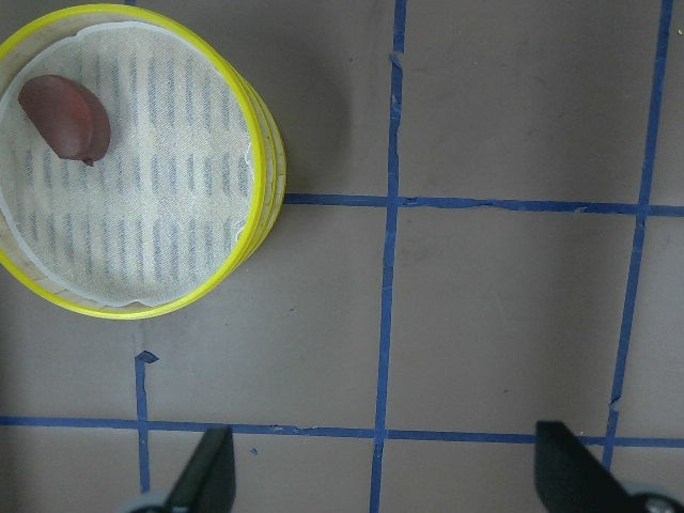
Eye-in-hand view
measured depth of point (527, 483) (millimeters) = 521
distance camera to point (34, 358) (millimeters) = 504
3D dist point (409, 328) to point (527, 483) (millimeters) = 212
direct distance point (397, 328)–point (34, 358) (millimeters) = 369
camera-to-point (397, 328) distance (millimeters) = 494
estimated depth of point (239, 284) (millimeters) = 488
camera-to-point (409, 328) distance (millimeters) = 494
